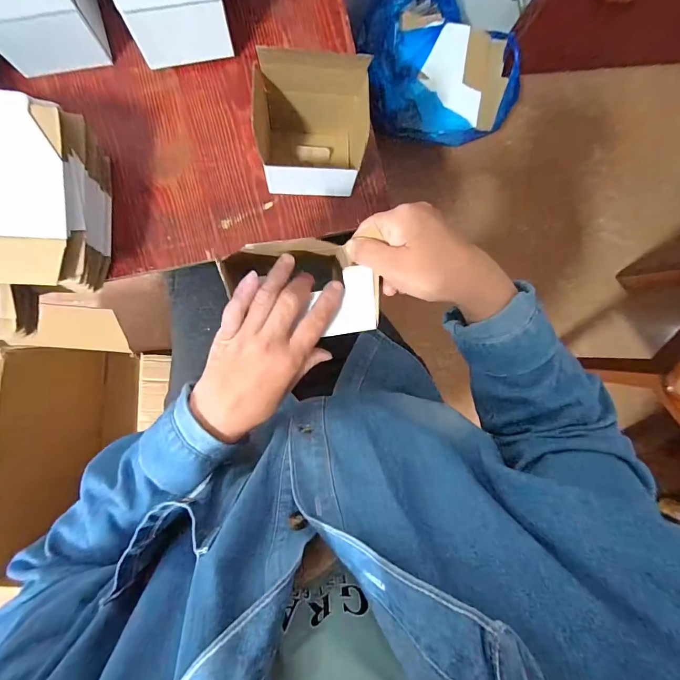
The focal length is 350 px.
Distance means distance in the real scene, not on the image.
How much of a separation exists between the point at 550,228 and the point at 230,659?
1310 mm

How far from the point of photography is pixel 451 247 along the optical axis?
270mm

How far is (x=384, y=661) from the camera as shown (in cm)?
17.5

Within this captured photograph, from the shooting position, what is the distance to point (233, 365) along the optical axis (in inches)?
11.61

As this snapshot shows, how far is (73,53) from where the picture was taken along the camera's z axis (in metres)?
0.46

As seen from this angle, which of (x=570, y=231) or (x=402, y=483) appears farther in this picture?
(x=570, y=231)

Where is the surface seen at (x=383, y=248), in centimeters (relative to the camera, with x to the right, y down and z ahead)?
(3.7, -7.6, 29.5)

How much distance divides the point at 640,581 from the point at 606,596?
0.02 meters

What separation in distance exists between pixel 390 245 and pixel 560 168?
1.30m

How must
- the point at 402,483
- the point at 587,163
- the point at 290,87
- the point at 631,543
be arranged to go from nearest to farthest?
the point at 631,543 < the point at 402,483 < the point at 290,87 < the point at 587,163

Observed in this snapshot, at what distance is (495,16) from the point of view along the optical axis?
3.282 ft

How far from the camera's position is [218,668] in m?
0.16

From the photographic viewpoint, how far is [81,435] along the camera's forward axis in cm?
87.1

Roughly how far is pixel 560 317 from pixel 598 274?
0.566 ft

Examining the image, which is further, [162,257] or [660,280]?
[660,280]

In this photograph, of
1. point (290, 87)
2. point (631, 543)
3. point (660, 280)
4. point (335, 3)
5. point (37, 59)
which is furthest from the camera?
point (660, 280)

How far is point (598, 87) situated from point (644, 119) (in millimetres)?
178

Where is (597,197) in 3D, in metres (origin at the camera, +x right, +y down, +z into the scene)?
(0.890, -0.493, 1.219)

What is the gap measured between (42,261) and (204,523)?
38.4cm

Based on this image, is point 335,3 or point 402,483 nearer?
point 402,483

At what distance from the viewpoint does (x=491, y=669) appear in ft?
0.46

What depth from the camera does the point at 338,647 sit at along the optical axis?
182mm

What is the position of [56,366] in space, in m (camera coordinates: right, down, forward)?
(-0.620, 0.057, 0.771)
